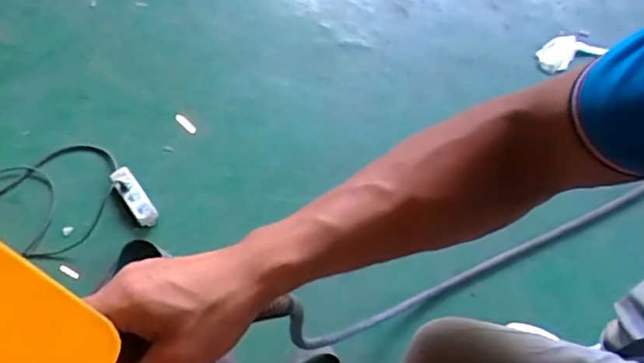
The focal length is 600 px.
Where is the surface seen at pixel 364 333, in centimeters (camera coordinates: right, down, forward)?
(9.5, 34.1, 135.1)

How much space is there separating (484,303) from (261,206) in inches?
24.50

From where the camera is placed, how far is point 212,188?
158.8 centimetres

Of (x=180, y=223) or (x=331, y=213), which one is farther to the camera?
(x=180, y=223)

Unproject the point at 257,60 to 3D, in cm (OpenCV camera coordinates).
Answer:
(-19.1, -35.6, 176.8)

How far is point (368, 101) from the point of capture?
175.3cm

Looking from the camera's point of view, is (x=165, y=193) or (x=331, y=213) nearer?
(x=331, y=213)

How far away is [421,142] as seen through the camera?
0.429m

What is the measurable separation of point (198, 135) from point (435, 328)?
1.252m

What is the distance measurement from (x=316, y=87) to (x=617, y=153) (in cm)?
143.8

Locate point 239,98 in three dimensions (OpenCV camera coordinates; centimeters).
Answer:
(-23.5, -23.8, 172.3)

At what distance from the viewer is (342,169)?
5.450ft

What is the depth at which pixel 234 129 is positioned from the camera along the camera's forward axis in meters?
1.674

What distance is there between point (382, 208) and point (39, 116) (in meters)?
1.549

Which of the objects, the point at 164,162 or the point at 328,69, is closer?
the point at 164,162

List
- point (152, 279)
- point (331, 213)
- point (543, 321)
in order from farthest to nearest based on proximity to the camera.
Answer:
1. point (543, 321)
2. point (331, 213)
3. point (152, 279)

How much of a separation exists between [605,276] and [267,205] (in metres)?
0.861

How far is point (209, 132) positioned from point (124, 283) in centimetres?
132.9

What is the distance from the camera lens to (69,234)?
1550 millimetres

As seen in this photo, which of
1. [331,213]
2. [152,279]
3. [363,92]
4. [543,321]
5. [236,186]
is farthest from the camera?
[363,92]

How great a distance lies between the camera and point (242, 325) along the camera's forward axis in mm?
379

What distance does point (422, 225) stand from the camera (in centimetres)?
41.9

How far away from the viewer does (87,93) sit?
1.746m
